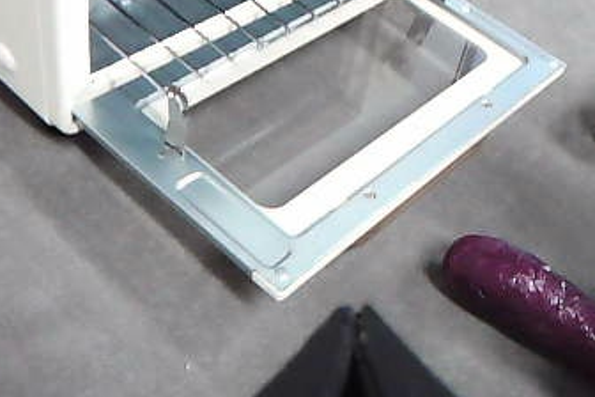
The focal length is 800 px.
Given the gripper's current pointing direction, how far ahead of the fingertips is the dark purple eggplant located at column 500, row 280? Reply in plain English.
The approach-axis offset between the TCP and the dark purple eggplant located at column 500, row 280 is 28.5 centimeters.
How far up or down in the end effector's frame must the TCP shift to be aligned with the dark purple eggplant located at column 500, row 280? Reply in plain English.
For the arm to point straight at the dark purple eggplant located at column 500, row 280, its up/down shift in gripper coordinates is 13.9 centimeters down.
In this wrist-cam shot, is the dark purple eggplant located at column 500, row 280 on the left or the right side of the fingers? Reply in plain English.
To grasp the dark purple eggplant located at column 500, row 280, the jaws have to slide right.
